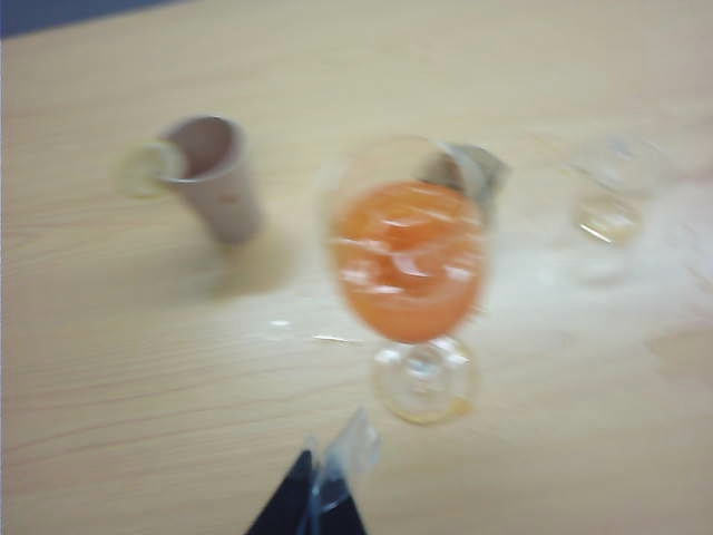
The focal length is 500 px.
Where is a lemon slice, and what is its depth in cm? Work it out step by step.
Position in the image: (157, 162)
Endpoints: (122, 193), (175, 146)
Size in the image = sqrt((175 - 122)^2 + (193 - 146)^2) = 71 px
Actual size: about 5.3 cm
Depth = focal length * actual size / size in the image = 500 * 5.3 / 71 = 37.3 cm
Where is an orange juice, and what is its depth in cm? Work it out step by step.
Position in the image: (407, 240)
Endpoints: (396, 183), (428, 339)
Size in the image = sqrt((428 - 396)^2 + (339 - 183)^2) = 159 px
Actual size: about 7.6 cm
Depth = focal length * actual size / size in the image = 500 * 7.6 / 159 = 23.9 cm
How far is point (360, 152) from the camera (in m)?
0.50
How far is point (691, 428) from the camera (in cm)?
33.1
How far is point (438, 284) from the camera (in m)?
0.21
